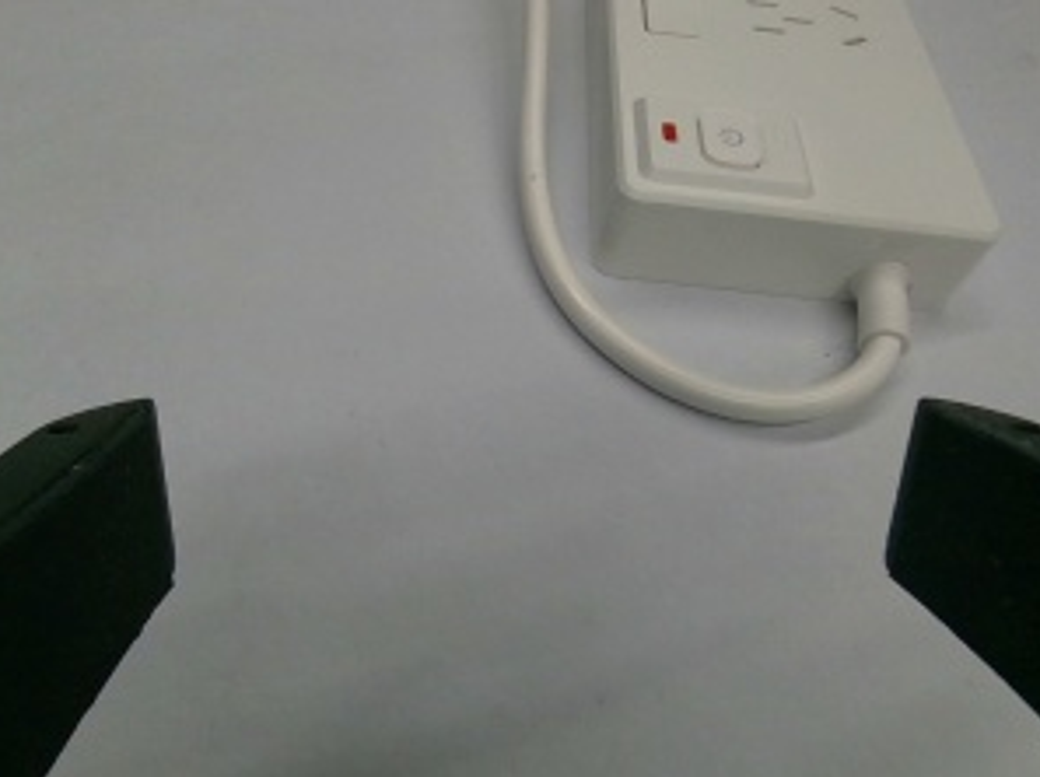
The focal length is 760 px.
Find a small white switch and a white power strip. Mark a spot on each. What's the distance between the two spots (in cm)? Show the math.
Small white switch: pixel (730, 131), depth ≈ 17.2 cm
White power strip: pixel (786, 180), depth ≈ 16.5 cm
Offset across the image ≈ 1.7 cm
Depth offset = 17.2 - 16.5 = 0.7 cm
Straight-line distance = sqrt(offset across the image^2 + depth offset^2) = sqrt(1.7^2 + 0.7^2) = 1.8 cm
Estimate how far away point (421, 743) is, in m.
0.124
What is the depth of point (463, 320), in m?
0.170
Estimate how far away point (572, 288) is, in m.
0.170
